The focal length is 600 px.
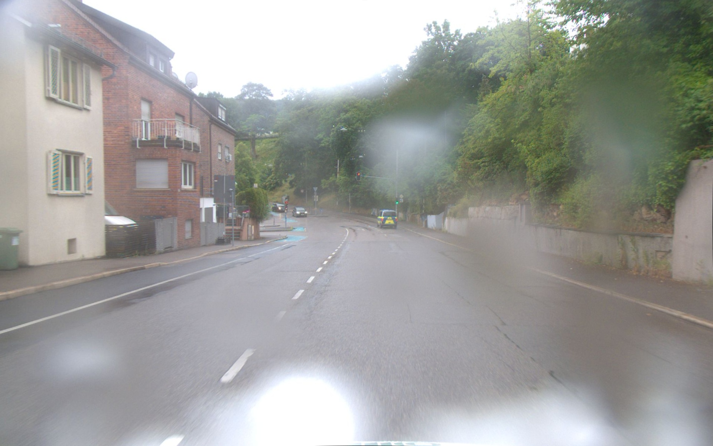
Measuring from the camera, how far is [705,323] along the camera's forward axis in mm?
9082

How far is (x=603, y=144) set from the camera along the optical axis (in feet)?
60.4

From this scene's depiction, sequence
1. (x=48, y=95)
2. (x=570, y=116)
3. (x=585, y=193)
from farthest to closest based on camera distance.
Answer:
(x=570, y=116), (x=585, y=193), (x=48, y=95)

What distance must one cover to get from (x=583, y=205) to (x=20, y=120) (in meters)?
17.2

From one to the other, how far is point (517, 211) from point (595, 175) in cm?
1119

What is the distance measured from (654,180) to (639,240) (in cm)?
215

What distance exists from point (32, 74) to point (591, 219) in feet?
57.0

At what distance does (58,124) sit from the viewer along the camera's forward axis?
1807 centimetres

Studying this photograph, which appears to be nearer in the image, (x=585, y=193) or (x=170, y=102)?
(x=585, y=193)

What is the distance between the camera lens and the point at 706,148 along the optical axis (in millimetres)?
13648

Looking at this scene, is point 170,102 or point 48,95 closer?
point 48,95

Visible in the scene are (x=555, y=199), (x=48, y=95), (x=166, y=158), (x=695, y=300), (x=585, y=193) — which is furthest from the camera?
(x=166, y=158)

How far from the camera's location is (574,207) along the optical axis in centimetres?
2119

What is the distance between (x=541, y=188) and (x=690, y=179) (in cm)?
1094

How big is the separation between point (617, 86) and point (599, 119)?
5.68 ft

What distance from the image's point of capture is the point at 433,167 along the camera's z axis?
58105 mm

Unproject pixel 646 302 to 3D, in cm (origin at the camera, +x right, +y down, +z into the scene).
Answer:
(519, 145, 1094)

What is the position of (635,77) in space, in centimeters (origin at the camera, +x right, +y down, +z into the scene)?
(670, -332, 1467)

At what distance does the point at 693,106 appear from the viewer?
1330 centimetres

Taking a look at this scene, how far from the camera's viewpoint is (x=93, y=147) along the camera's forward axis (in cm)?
2037

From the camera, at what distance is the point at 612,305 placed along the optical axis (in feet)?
36.3

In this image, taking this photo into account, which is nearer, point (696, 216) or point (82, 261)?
point (696, 216)

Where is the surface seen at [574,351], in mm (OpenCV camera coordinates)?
(2535, 1505, 7156)
